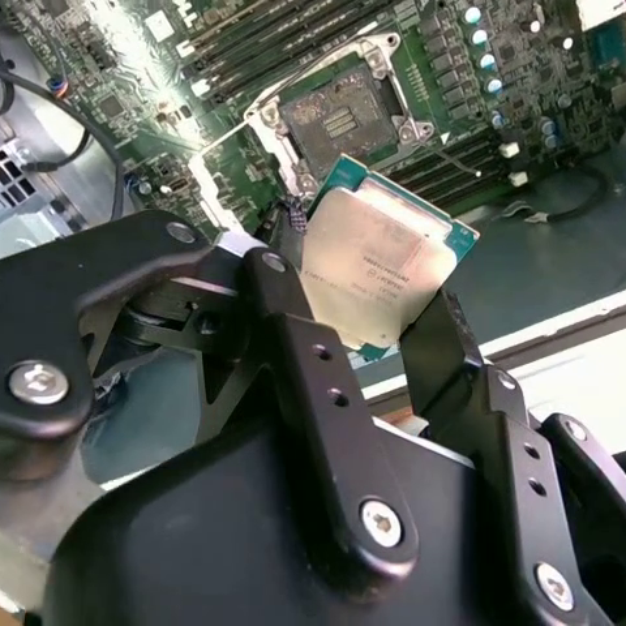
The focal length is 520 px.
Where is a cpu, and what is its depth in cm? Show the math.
Pixel: (386, 268)
Endpoints: (306, 225), (429, 299)
Size in pixels = √((429 − 306)² + (299 − 225)²) = 144 px
Actual size ≈ 4.1 cm
Distance = focal length × actual size / size in pixels = 520 × 4.1 / 144 = 14.8 cm
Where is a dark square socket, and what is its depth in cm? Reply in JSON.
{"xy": [341, 118], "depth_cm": 31.9}
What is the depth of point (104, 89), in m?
0.312
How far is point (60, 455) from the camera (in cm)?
6.5
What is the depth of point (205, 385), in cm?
11.3
